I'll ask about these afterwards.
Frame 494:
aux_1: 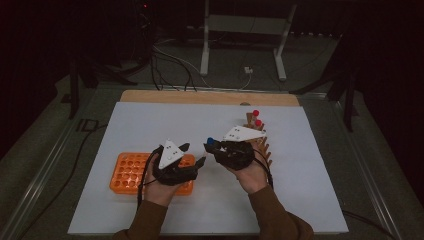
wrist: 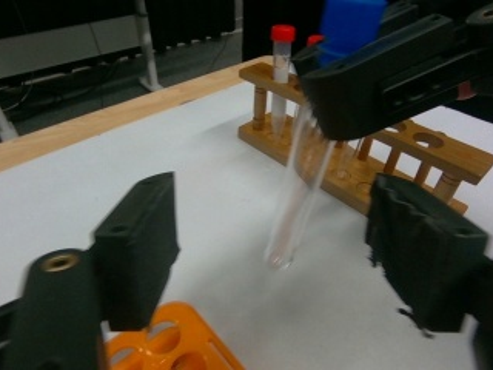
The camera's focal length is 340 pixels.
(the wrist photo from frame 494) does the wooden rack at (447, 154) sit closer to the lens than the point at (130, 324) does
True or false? false
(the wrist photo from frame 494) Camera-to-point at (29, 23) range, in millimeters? 1551 mm
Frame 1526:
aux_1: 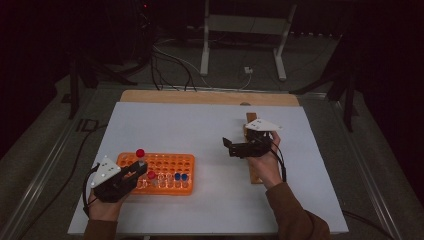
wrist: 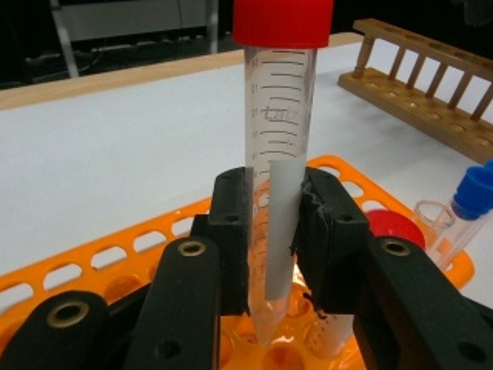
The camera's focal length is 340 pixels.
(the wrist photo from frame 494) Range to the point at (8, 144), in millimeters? 423 mm
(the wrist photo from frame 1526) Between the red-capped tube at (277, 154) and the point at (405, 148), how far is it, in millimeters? 330 mm
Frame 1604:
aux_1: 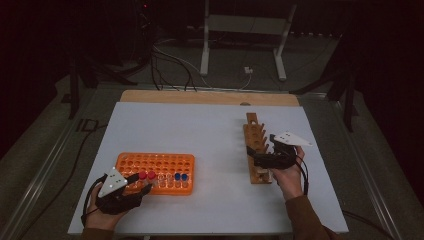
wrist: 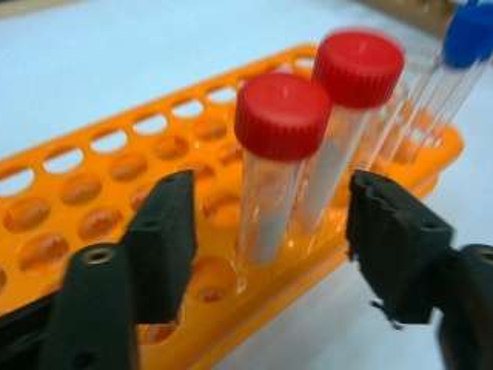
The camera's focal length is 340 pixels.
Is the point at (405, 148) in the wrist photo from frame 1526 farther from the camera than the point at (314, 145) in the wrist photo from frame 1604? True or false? true
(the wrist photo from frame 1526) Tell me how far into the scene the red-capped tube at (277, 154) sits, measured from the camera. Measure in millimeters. 81 mm
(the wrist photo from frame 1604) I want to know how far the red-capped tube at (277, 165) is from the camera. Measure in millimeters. 79 mm
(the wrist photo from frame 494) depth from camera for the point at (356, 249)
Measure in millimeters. 284 mm
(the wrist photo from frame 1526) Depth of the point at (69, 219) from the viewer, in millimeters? 254 mm
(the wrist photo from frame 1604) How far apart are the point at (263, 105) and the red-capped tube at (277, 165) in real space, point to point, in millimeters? 15 mm
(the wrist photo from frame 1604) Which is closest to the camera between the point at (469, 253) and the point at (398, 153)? the point at (469, 253)
